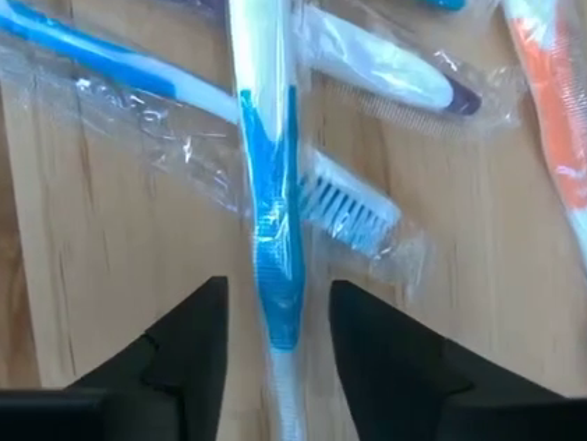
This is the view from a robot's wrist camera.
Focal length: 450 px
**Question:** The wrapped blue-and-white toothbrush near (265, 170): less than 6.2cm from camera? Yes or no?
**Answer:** no

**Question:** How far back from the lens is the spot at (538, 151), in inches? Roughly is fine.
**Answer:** I'd estimate 6in.

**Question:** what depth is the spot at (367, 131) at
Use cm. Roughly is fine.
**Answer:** Close to 13cm.

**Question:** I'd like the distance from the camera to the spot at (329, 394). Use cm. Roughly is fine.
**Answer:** The spot at (329, 394) sits about 13cm away.

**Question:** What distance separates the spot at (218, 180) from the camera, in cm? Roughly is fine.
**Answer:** I'd say 11cm.

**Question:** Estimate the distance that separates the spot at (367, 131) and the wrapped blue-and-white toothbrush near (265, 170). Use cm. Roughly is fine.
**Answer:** 4cm or so.

